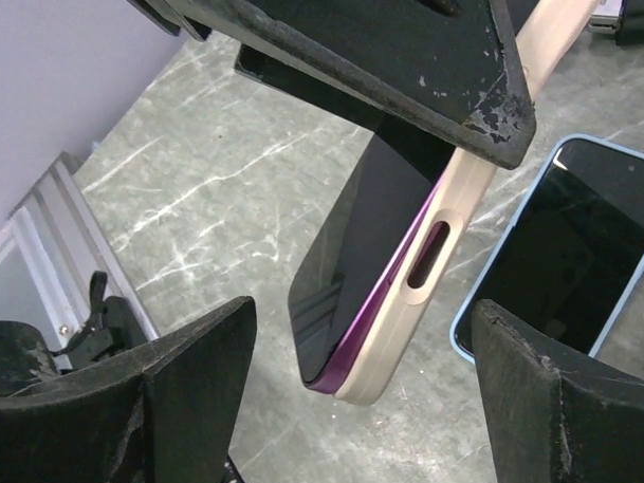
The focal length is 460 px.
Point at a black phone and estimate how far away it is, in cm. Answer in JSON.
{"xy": [573, 251], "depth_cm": 25.9}
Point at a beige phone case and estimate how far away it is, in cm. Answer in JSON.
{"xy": [549, 29], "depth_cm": 11.1}
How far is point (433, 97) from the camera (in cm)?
9.7
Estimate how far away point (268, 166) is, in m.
0.376
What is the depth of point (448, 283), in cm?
29.4
